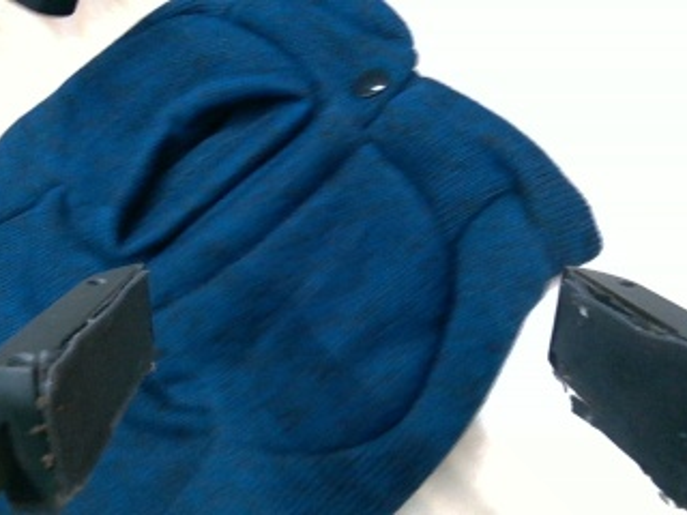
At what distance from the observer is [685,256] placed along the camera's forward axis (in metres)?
0.154

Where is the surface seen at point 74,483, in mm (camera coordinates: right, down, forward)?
(-39, 33, 64)

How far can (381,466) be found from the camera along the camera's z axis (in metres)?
0.128

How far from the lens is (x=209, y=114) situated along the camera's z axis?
0.170 m

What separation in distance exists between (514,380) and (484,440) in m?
0.020

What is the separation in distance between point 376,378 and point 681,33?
0.562 feet

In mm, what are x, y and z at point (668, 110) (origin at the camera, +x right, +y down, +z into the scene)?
(114, -52, 172)

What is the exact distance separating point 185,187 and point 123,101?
0.049m

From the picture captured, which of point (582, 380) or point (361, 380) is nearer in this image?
point (582, 380)

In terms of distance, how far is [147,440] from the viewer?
14.5 cm

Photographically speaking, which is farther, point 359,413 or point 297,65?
point 297,65

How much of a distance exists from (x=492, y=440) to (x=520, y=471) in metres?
0.010

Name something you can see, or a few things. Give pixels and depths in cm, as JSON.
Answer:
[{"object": "blue knit", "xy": [305, 290], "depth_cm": 15.0}]

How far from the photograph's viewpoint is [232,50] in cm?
17.6

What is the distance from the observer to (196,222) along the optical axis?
0.161m

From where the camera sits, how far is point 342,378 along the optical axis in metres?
0.142

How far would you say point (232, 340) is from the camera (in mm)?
150

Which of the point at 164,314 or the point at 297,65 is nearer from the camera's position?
the point at 164,314
